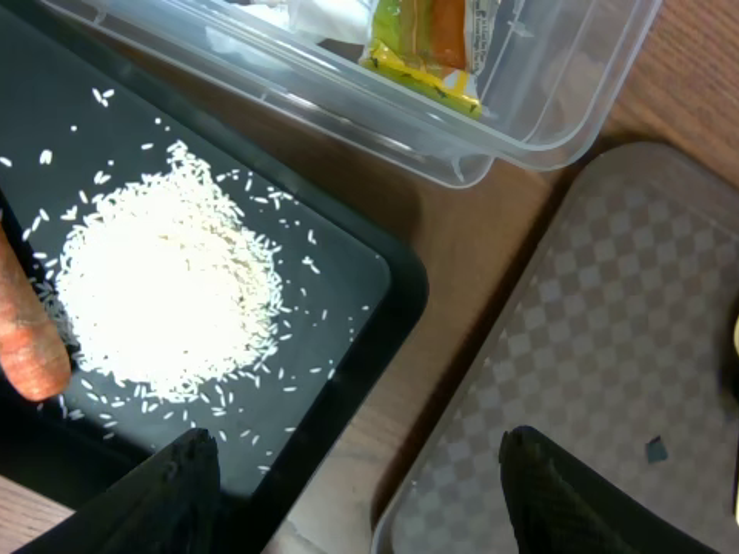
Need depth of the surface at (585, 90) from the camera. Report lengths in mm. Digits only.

174

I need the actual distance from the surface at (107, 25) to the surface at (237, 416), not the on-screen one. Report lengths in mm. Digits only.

206

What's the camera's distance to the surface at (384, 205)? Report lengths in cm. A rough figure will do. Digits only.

27

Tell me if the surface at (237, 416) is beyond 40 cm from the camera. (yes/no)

No

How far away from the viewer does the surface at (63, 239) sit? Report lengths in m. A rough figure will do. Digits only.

0.24

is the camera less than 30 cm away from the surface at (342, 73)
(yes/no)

Yes

